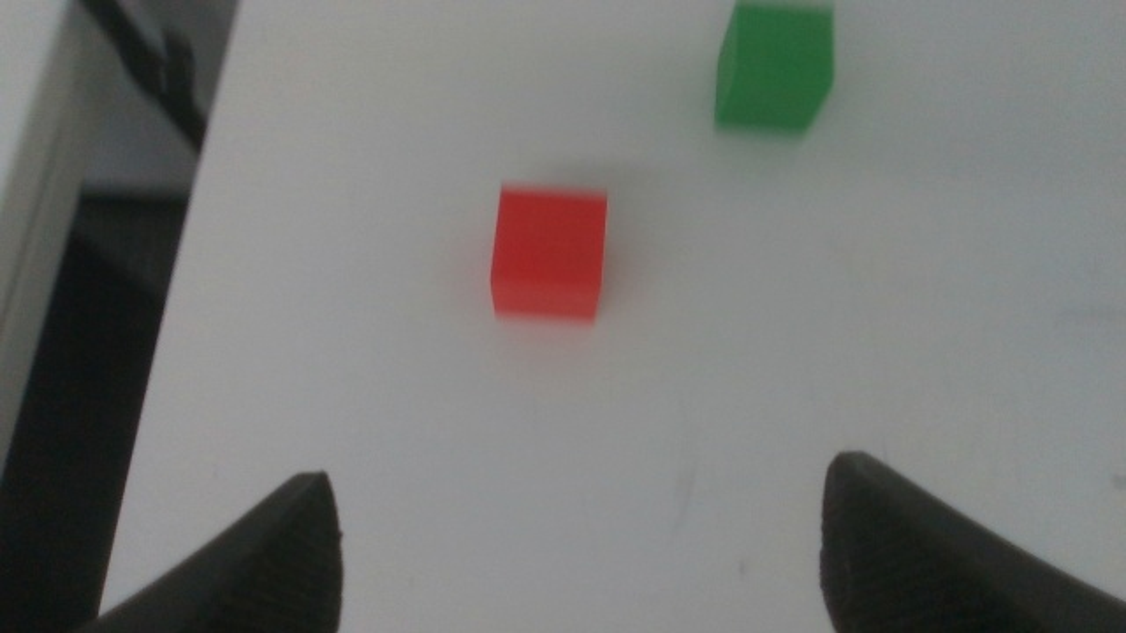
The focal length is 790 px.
[request] If the image were rotated a full 360 degrees, which side would the green cube at [776, 69] be on, left or right?
[reply] right
[request] To line the red cube at [549, 254] up horizontally with the green cube at [776, 69] in the image, which way should it slide, left or right?
[reply] right
